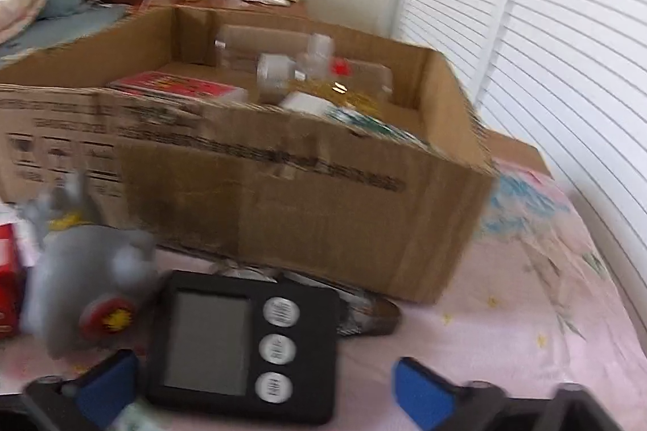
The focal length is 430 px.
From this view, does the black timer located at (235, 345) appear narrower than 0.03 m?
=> no
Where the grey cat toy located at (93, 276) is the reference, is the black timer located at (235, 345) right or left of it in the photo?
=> right
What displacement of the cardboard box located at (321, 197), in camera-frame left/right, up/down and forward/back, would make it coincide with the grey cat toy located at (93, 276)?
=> left: 0.080 m, down: 0.030 m and back: 0.025 m
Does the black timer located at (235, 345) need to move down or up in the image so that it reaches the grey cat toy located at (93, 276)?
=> up
